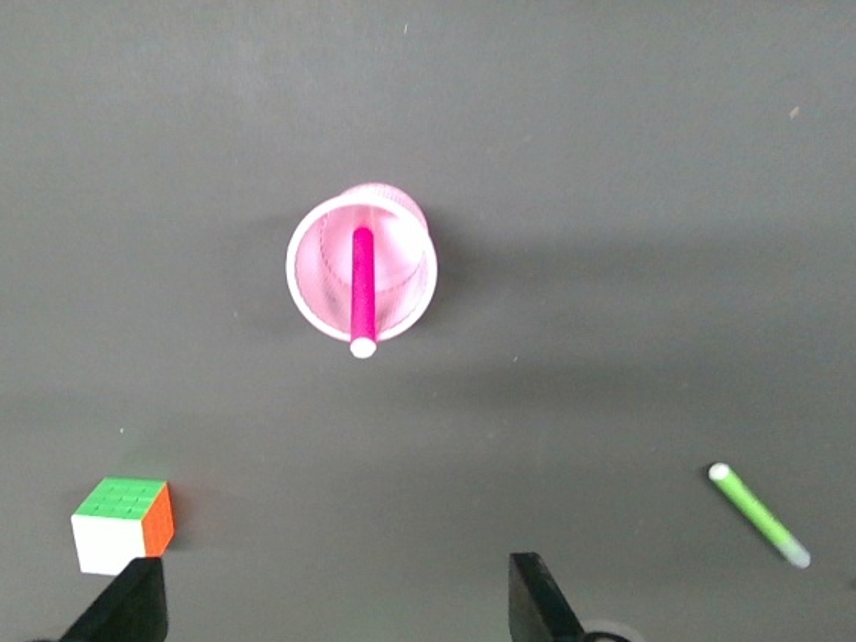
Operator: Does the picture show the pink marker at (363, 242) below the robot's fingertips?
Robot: no
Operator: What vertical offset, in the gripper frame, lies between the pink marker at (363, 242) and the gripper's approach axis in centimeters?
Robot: up by 12.7 cm
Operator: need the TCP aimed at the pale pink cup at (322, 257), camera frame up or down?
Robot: up
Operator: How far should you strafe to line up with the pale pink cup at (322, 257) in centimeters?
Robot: left by 3.0 cm
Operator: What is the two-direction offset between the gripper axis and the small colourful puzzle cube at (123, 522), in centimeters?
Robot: left by 20.0 cm, down by 9.2 cm
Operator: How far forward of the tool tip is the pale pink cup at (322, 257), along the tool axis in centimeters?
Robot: 28.2 cm
